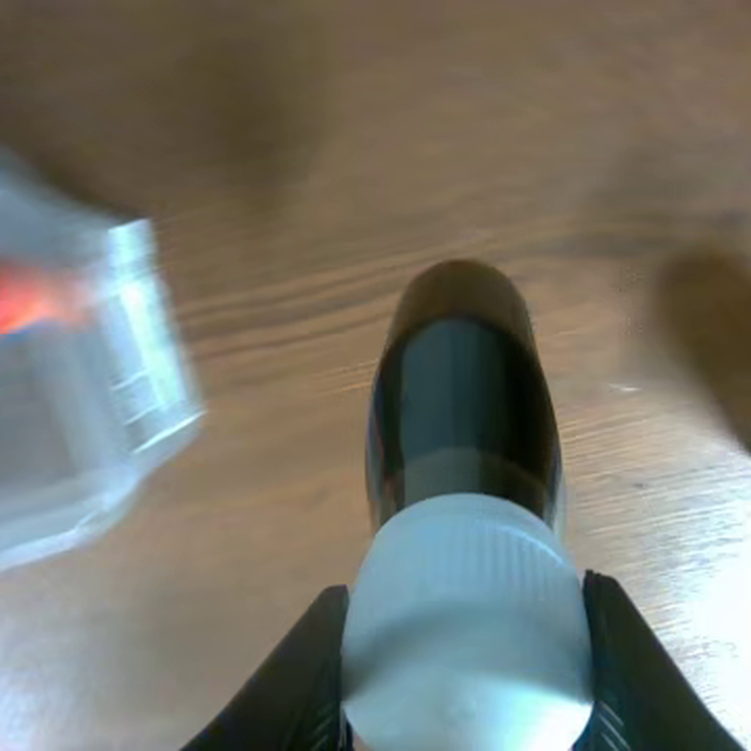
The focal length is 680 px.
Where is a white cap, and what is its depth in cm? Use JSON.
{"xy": [468, 635], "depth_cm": 7.8}
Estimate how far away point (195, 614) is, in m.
0.339
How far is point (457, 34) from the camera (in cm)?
29.2
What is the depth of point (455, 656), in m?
0.076
